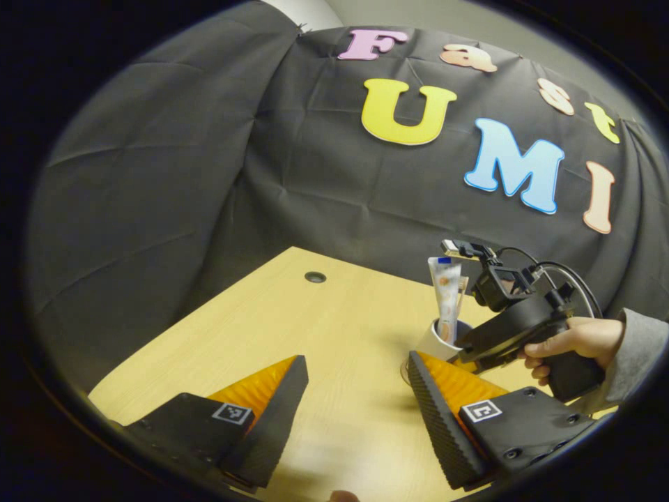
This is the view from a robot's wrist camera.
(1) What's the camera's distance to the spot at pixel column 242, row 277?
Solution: 109.5 centimetres from the camera.
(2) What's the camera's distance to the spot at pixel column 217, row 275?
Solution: 104.6 centimetres from the camera.
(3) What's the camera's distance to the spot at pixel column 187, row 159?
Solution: 64.3 centimetres from the camera.
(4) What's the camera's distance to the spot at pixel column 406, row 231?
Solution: 81.2 centimetres from the camera.
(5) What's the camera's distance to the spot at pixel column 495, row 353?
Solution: 19.6 centimetres from the camera.
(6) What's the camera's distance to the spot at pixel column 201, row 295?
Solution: 92.5 centimetres from the camera.
